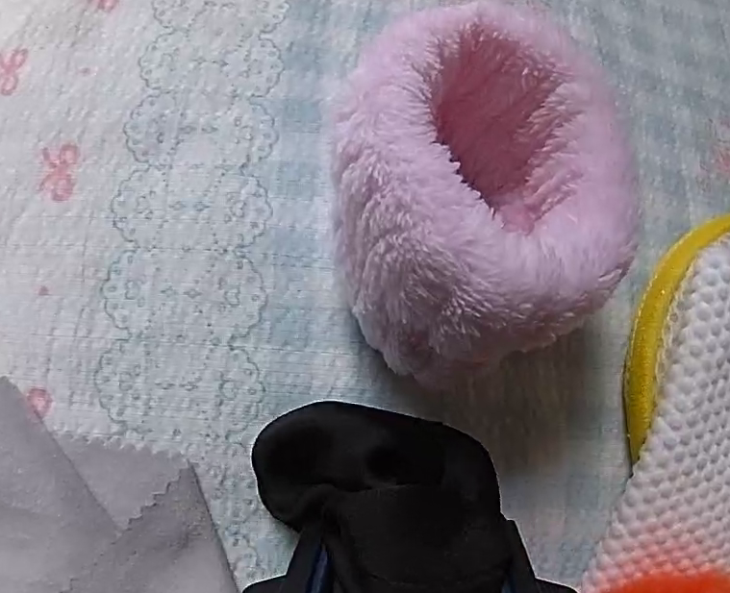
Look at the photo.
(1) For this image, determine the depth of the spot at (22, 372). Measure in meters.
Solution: 0.122 m
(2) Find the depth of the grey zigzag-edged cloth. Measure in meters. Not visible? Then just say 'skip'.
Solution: 0.111 m
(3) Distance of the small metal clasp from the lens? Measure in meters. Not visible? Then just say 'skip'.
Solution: skip
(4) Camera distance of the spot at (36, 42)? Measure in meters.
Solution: 0.139 m
